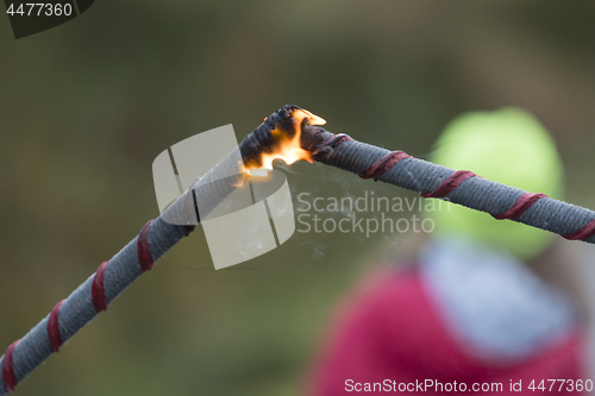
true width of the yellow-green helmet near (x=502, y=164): 21 centimetres.
